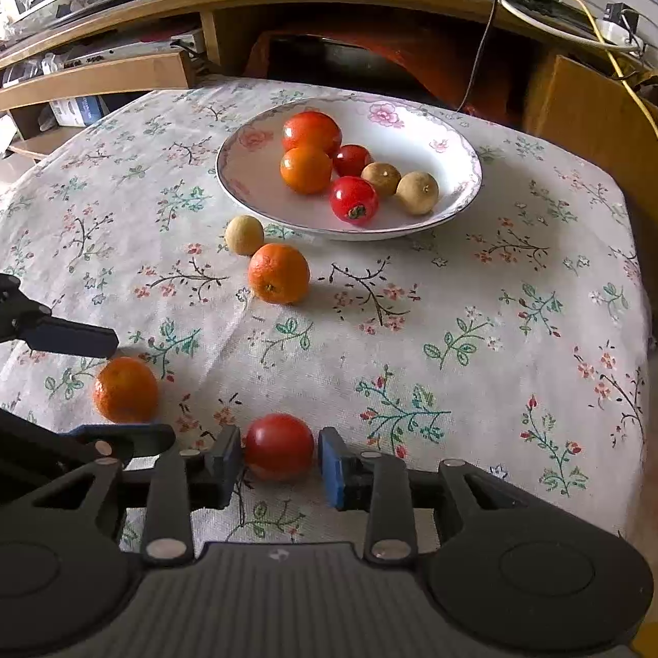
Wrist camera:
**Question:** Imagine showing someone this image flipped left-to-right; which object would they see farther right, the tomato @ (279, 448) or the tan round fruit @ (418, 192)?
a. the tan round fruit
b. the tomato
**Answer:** b

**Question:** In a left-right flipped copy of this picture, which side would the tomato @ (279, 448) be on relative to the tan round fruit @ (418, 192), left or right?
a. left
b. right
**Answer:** b

